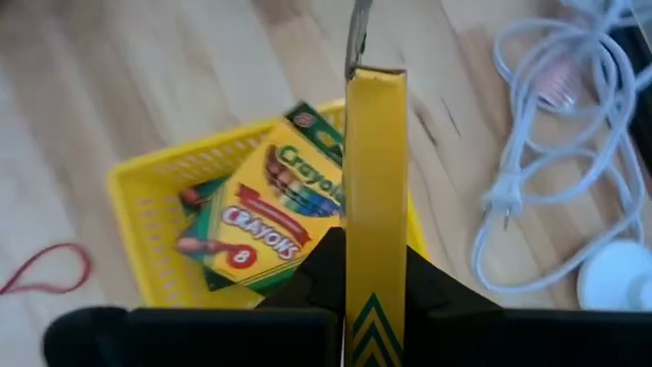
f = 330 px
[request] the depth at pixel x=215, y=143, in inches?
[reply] 6.9 in
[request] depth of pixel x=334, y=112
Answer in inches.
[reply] 7.1 in
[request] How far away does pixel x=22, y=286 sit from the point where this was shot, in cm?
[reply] 22.2 cm
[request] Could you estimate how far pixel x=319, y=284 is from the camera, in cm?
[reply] 6.6 cm
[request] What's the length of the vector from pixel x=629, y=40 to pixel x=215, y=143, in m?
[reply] 0.282 m
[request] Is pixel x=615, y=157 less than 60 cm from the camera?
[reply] yes
